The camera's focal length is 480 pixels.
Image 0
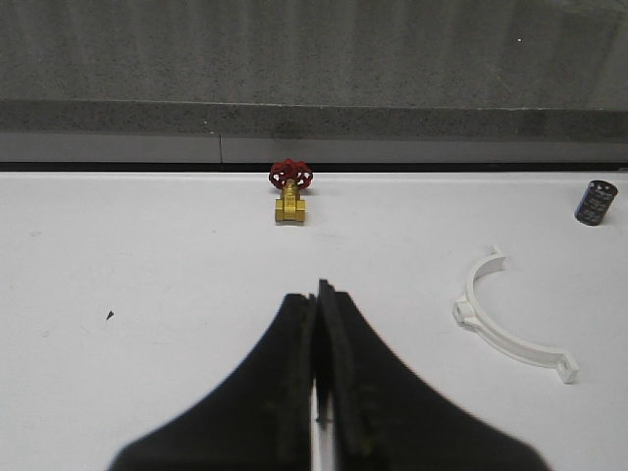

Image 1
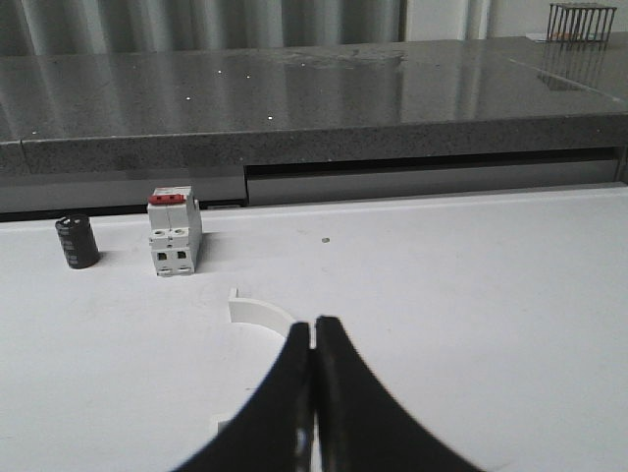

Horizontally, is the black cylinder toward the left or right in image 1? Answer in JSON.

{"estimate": "left"}

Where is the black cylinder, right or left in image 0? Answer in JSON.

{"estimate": "right"}

